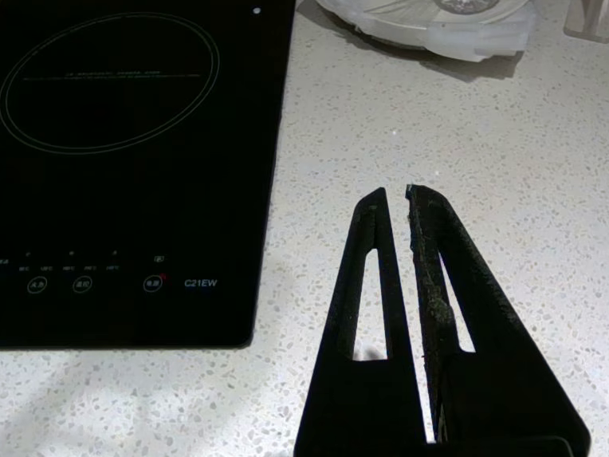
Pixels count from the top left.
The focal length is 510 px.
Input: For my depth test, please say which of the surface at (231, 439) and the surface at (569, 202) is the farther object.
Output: surface at (569, 202)
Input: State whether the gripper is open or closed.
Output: Nearly closed, with a narrow gap
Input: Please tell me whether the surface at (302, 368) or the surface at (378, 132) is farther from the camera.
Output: surface at (378, 132)
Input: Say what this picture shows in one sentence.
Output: A black two-fingered gripper is held over a speckled white counter beside a black glass cooktop, with a round pale object partly visible at the top.
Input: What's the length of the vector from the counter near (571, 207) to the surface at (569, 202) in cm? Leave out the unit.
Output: 0.5
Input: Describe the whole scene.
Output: A black induction cooktop with a circular ring outline and a row of touch controls sits at the left on a white speckled countertop. Black gripper fingers reach in from the bottom right, pointing up over the bare counter. At the top right is part of a round, whitish translucent object, with another pale item cut off at the corner.
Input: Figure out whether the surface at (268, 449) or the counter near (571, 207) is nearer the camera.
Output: surface at (268, 449)
